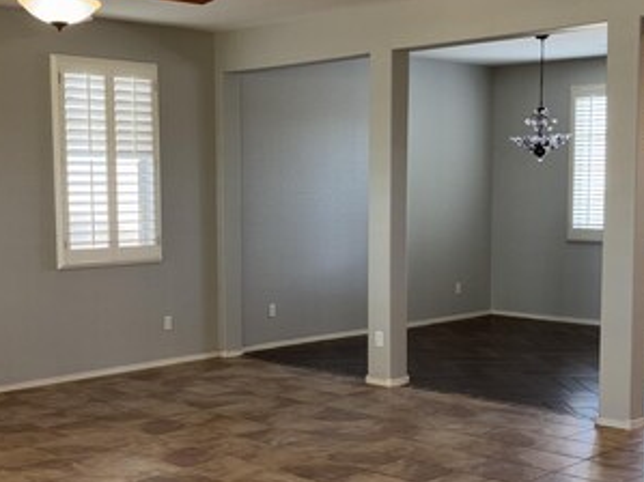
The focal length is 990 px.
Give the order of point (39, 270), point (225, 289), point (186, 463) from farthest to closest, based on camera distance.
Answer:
point (225, 289) → point (39, 270) → point (186, 463)

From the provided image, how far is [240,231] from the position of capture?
851cm

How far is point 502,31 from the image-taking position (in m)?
6.50

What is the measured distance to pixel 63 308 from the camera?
7240 millimetres

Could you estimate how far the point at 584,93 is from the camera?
10399mm

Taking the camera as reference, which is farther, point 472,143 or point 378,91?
point 472,143

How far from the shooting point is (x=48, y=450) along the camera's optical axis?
17.6 feet

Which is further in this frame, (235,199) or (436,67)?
(436,67)

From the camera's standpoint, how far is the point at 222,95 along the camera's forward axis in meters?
8.27

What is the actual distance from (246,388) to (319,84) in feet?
11.1

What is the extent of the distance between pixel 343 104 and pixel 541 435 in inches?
181

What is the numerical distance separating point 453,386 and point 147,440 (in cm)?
254

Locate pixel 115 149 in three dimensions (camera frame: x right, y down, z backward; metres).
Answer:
(-1.58, -0.70, -7.50)

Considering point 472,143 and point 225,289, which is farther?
point 472,143

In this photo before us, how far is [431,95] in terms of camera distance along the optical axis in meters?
10.5

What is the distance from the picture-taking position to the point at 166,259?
7958mm

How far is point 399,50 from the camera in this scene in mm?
7075

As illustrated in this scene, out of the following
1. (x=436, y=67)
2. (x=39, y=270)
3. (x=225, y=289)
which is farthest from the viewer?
(x=436, y=67)

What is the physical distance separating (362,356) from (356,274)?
1392 millimetres

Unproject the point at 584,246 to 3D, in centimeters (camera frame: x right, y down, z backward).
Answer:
(268, 7, -1051)

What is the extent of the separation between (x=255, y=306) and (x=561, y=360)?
8.61 feet

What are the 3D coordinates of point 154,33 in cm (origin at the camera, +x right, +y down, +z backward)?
(-132, -163, -779)

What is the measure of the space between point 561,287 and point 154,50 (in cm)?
521
